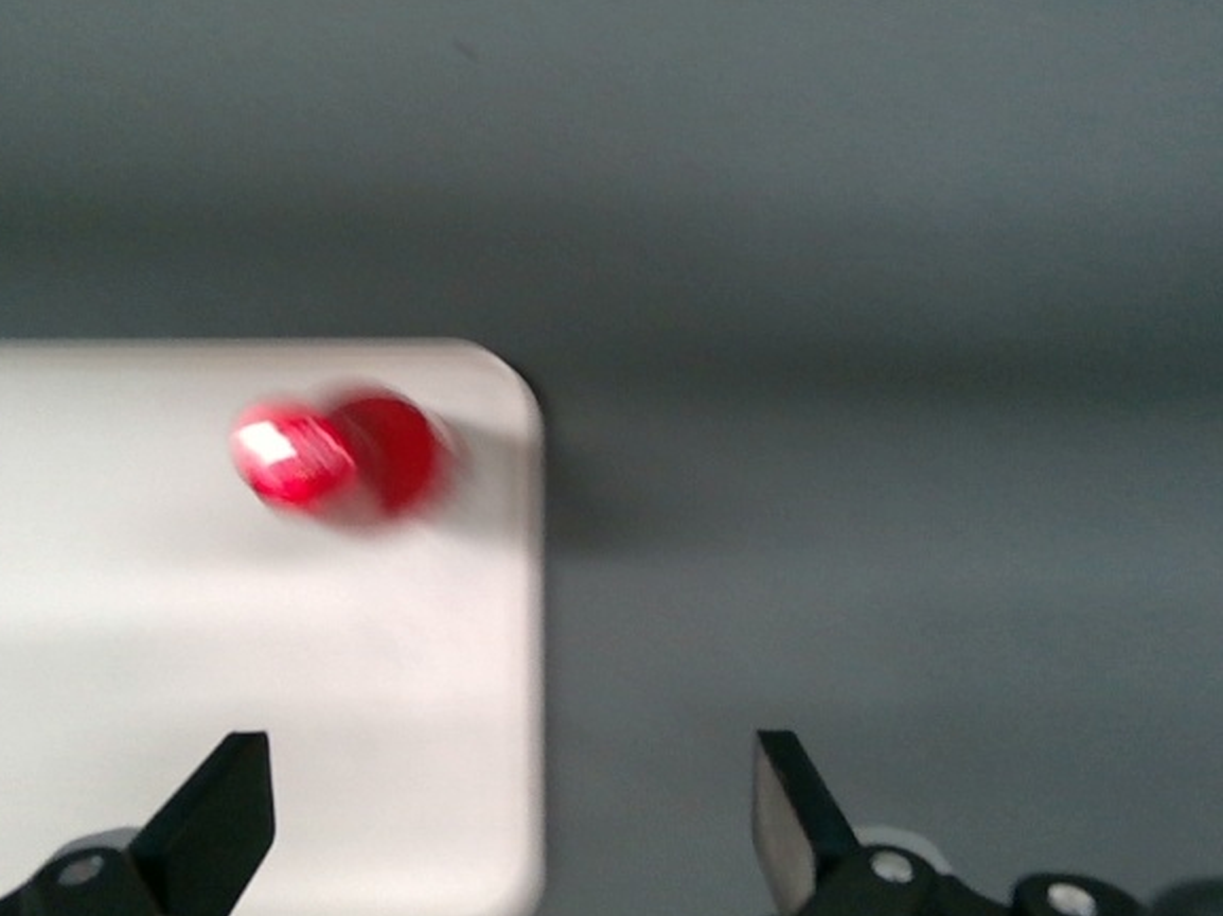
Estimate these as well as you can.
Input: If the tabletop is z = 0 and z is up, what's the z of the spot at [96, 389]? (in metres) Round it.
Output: 0.00 m
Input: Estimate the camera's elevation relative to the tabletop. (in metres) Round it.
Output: 0.39 m
